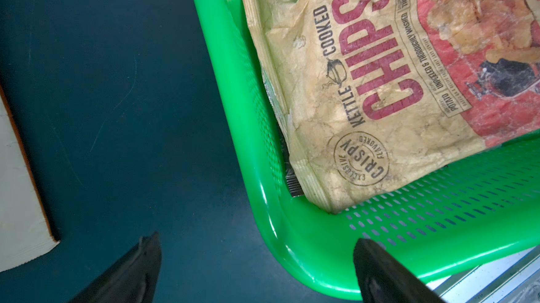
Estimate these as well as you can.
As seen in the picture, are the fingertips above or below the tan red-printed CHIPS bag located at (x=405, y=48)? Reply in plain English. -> In the picture, the fingertips are below the tan red-printed CHIPS bag located at (x=405, y=48).
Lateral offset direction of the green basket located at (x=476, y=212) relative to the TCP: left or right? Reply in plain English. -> Relative to the gripper, the green basket located at (x=476, y=212) is on the right.
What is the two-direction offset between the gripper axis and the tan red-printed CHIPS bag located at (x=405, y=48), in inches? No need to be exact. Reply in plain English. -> The in-plane displacement from the gripper axis to the tan red-printed CHIPS bag located at (x=405, y=48) amounts to 5 inches right and 3 inches up.
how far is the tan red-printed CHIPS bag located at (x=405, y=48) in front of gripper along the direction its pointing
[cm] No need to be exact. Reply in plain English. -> The remaining forward travel before the fingers are even with the tan red-printed CHIPS bag located at (x=405, y=48) is 12 centimeters.
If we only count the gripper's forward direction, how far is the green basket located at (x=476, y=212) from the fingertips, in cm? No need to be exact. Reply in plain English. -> Along the tool axis, the green basket located at (x=476, y=212) sits beyond the tool tip by 4 centimeters.
